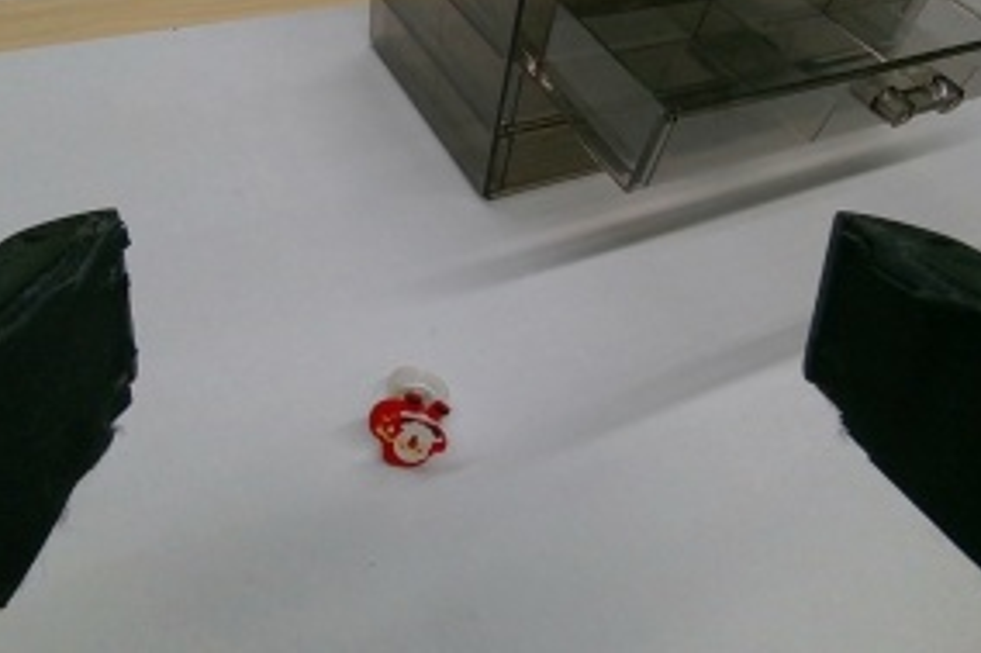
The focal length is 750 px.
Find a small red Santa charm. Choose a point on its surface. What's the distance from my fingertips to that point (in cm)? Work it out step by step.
Where the fingertips would meet: pixel (488, 252), depth ≈ 11.2 cm
Small red Santa charm: pixel (409, 416), depth ≈ 22.5 cm
Forward = object depth − fingertip depth = 22.5 − 11.2 = 11.3 cm
Right of the fingertips ≈ -1.4 cm
Down from the fingertips ≈ 5.1 cm
Straight-line distance = √(forward² + right² + down²) = √(11.3² + (-1.4)² + 5.1²) = 12.5 cm
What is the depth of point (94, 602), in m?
0.20
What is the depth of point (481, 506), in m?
0.23
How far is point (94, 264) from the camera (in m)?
0.08
